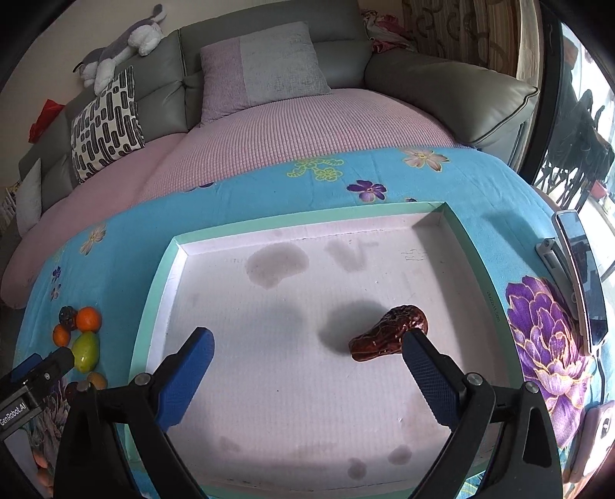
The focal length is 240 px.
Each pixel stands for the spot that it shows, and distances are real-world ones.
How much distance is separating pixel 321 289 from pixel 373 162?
223mm

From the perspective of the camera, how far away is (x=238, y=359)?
17.1 cm

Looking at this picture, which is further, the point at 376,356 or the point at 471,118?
the point at 471,118

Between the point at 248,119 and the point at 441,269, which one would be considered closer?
the point at 441,269

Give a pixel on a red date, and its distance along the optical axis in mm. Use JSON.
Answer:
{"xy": [388, 337], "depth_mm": 139}

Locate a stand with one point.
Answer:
(559, 271)

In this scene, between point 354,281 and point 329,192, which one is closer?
point 354,281

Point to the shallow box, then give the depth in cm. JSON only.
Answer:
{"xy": [154, 292], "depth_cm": 19.3}

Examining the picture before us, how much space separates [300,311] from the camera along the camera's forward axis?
0.623ft

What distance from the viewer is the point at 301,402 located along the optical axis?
0.15 metres

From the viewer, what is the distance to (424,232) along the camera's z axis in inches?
8.69

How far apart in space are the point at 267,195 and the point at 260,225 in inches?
3.30

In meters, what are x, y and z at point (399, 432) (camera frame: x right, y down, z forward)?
(0.064, 0.115, 0.121)

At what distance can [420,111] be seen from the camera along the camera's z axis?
1.444ft

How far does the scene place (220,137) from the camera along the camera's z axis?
18.08 inches

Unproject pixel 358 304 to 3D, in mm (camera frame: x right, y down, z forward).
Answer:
(42, 33, 186)

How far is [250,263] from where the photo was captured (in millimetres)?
228

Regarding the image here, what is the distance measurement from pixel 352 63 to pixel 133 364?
3.370ft

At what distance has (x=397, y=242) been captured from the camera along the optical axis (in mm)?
219

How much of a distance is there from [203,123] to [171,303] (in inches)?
24.86
